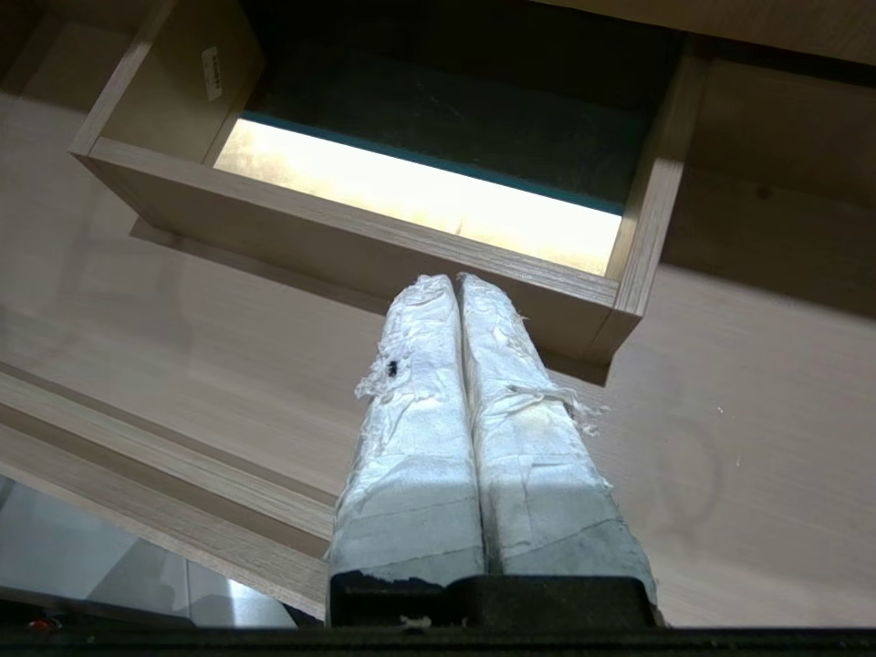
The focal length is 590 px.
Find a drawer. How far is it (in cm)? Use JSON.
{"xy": [371, 156], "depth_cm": 57.1}
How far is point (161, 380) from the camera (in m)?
0.490
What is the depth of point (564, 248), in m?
0.514
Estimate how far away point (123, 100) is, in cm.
44.3
